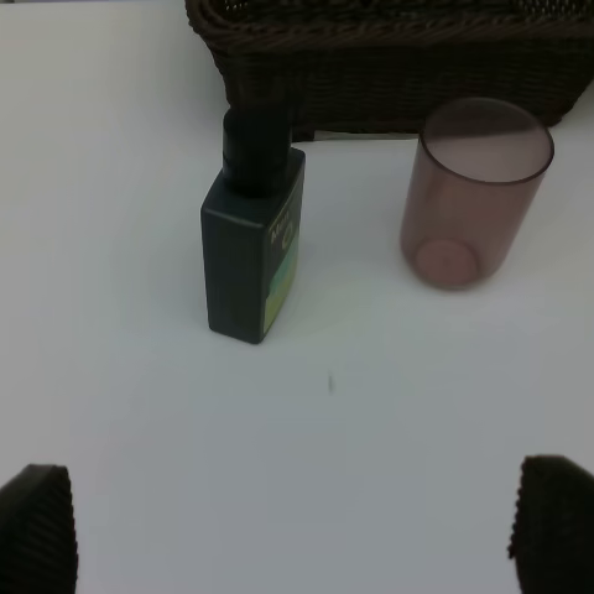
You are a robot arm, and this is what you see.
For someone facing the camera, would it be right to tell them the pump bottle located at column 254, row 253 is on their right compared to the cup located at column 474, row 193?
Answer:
Yes.
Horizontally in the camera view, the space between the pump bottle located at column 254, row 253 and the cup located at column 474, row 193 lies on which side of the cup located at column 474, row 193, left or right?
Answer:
Left.
